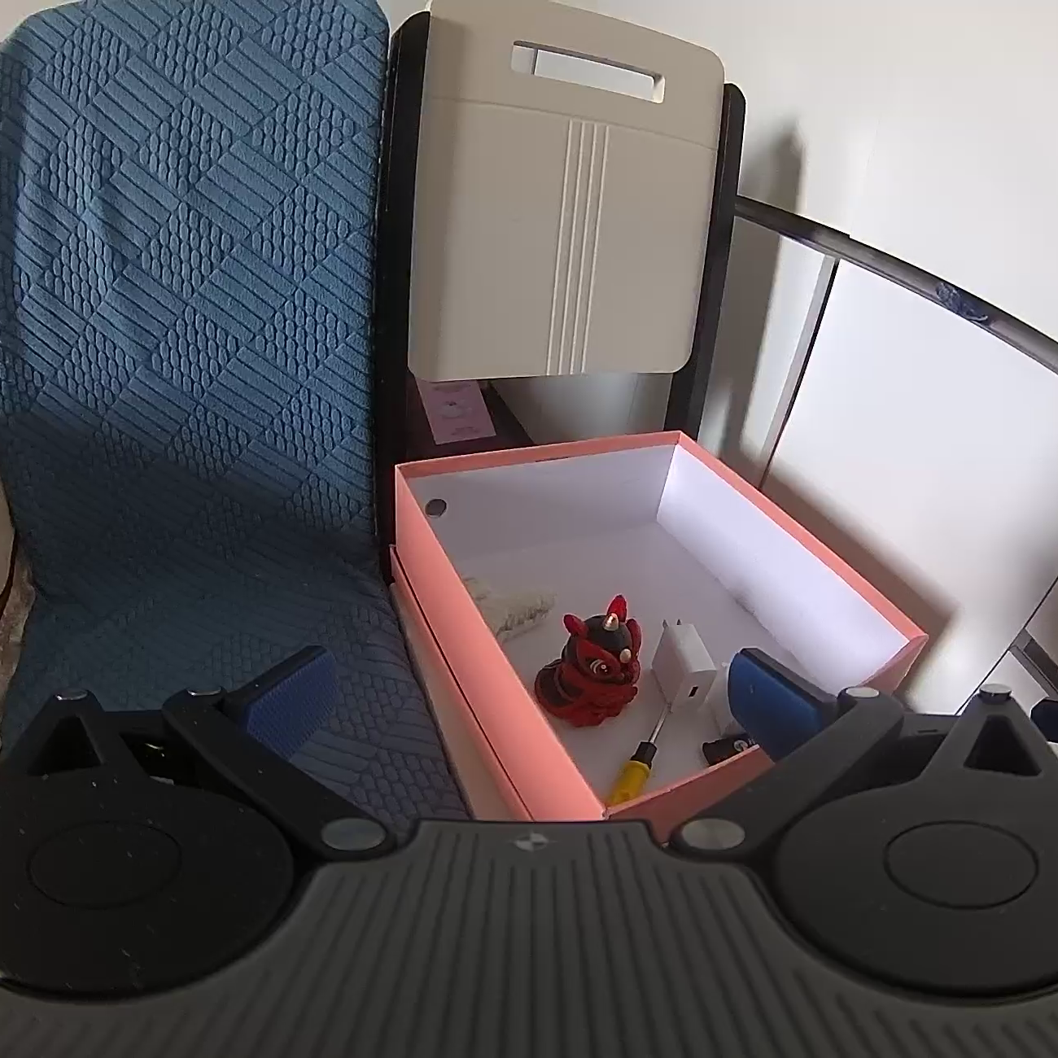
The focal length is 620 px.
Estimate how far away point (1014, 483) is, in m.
0.41
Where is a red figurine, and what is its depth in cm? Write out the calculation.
Position in the image: (583, 688)
Edge pixels: (565, 645), (637, 679)
Apparent size = √((637 - 565)² + (679 - 645)²) = 80 px
Real size ≈ 5.7 cm
Depth = focal length · real size / apparent size = 620 · 5.7 / 80 = 44.2 cm
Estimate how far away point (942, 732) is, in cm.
7.7
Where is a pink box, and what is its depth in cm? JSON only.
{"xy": [646, 516], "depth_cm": 67.1}
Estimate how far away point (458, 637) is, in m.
0.40
